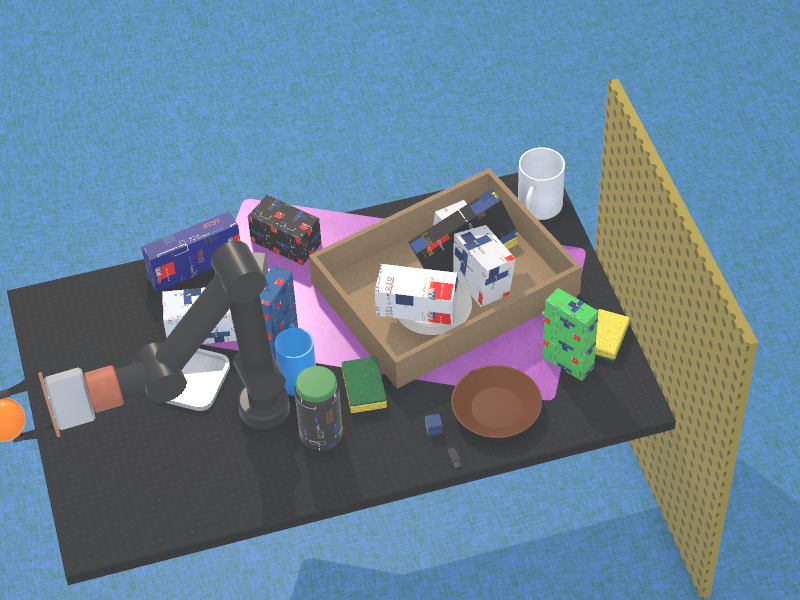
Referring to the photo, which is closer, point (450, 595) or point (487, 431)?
point (487, 431)

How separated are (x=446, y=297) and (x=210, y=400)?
455 millimetres

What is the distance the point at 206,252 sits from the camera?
353.1cm

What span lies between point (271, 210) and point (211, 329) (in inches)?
21.11

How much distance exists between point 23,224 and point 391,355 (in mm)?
1512

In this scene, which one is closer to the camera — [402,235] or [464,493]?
[402,235]

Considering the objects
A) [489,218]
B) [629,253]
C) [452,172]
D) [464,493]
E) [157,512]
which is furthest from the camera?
[452,172]

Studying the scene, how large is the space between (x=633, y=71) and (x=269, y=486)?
6.474ft

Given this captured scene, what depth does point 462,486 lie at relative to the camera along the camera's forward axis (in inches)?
157.88

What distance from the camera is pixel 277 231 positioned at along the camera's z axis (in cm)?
353.8

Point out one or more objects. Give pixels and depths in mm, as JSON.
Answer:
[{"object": "sponge", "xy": [364, 384], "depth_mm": 3354}, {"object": "box", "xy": [570, 334], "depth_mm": 3306}]

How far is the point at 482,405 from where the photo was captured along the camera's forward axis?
3.34 meters

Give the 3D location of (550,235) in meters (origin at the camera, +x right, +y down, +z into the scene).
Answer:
(0.278, -0.119, 3.502)

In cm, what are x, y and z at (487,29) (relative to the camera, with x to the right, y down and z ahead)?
(22.7, -70.2, 492.4)

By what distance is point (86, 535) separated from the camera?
319.8cm

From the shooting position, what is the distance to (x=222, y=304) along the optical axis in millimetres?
3053

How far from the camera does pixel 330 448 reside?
3299 millimetres

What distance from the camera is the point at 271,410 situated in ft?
10.87
